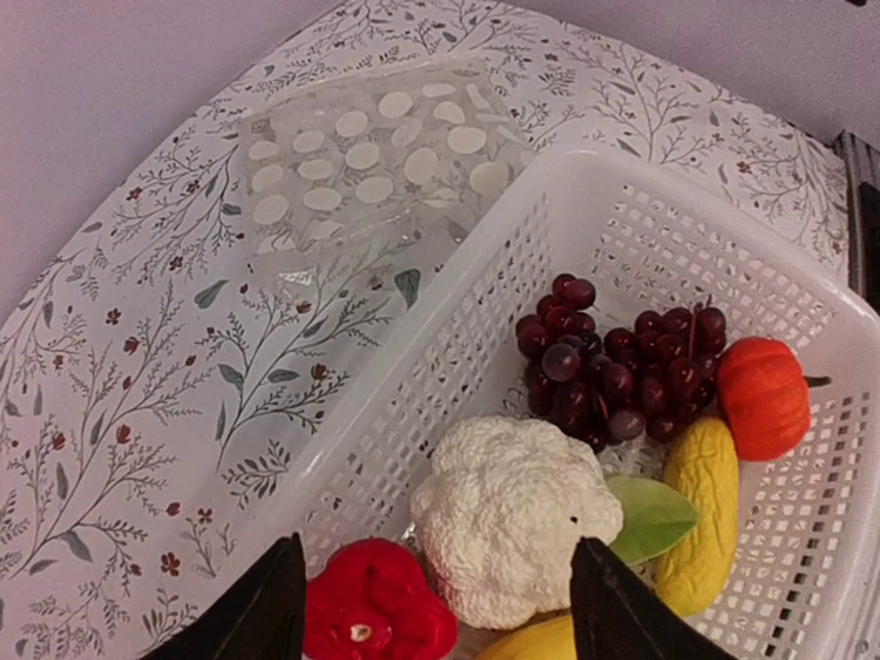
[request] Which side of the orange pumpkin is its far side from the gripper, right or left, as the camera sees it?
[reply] right
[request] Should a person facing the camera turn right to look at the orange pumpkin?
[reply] no
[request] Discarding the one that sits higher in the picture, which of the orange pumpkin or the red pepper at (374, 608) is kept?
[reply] the red pepper
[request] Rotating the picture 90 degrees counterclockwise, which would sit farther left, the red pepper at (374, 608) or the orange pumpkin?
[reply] the orange pumpkin
